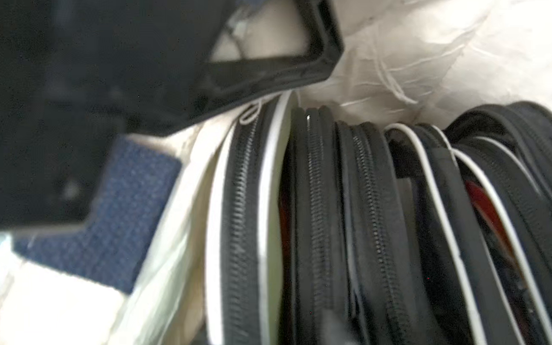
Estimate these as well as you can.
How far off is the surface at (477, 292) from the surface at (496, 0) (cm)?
It's about 11.4 centimeters.
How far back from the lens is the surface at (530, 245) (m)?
About 0.112 meters from the camera.
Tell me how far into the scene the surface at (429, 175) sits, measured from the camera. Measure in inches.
Approximately 4.9 inches.
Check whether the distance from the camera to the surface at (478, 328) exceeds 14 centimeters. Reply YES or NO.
NO.
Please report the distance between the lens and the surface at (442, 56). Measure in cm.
Depth: 14.1 centimeters.
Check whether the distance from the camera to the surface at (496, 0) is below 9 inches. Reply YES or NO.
YES.
